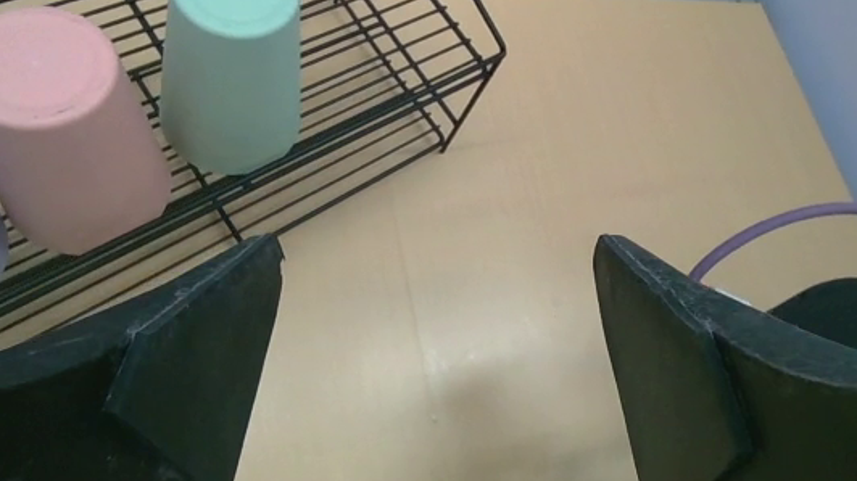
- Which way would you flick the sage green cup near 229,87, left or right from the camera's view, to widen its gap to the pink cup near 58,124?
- Right
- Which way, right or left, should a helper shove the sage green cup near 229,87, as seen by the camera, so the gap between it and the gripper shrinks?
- Right
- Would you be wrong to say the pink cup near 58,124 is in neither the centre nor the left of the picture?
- Yes
